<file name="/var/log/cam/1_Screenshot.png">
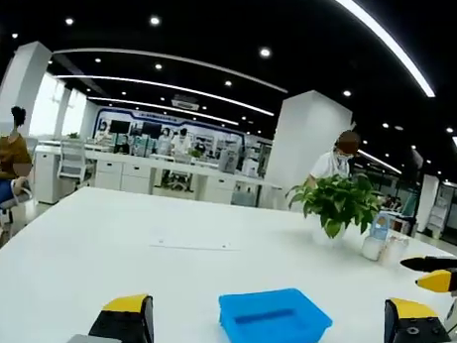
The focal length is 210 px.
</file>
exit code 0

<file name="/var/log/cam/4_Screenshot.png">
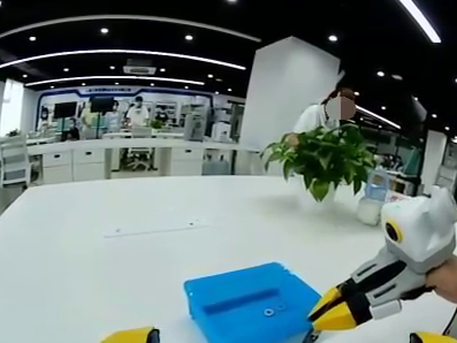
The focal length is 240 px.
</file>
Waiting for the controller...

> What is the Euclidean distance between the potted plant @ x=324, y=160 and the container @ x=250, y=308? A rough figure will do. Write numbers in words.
fifty-one centimetres
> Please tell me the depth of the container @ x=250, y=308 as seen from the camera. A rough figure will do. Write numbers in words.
thirty-two centimetres
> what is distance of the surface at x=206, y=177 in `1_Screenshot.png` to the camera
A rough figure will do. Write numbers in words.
two hundred ninety-two centimetres
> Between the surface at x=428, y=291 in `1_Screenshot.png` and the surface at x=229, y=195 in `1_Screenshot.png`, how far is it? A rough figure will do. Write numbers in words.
two hundred sixty-six centimetres
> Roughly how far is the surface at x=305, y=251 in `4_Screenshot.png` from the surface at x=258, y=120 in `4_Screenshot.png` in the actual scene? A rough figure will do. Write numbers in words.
three hundred nine centimetres
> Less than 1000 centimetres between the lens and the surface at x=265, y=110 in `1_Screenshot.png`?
yep
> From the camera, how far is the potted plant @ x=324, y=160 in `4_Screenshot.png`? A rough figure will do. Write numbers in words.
sixty-eight centimetres
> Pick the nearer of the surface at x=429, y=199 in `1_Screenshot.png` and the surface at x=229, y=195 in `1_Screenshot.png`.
the surface at x=229, y=195 in `1_Screenshot.png`
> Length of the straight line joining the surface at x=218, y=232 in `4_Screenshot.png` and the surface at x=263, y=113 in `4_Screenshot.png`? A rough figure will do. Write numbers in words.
two hundred ninety-nine centimetres
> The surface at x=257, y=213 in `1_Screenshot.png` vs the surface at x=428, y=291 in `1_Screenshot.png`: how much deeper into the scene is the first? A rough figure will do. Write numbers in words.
seventy-seven centimetres
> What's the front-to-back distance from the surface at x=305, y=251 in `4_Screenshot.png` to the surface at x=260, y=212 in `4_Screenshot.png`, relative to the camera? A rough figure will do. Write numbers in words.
twenty-five centimetres
